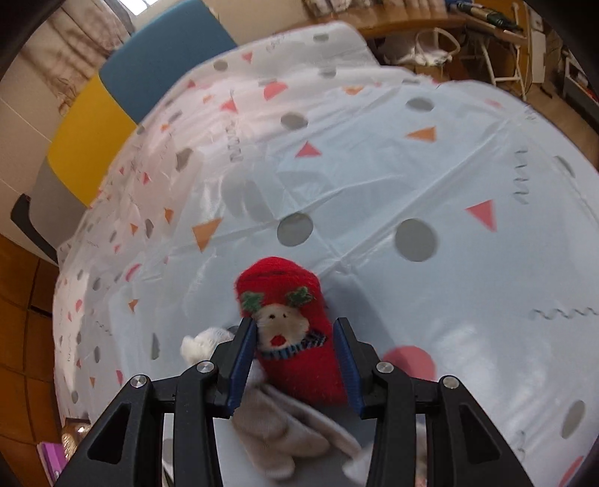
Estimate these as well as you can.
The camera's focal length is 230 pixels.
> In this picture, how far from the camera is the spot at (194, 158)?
approximately 21.6 cm
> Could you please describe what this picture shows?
A black two-fingered gripper reaches toward a red knitted sock-like item with a face design, lying next to pale grey and white fabric items on a table covered with a patterned plastic cloth.
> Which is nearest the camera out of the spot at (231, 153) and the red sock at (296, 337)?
the red sock at (296, 337)
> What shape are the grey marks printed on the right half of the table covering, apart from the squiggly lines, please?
Round dots
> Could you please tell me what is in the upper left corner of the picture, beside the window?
A patterned curtain
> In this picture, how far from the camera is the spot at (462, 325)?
approximately 11.0 cm
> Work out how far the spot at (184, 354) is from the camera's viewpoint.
approximately 12.5 cm
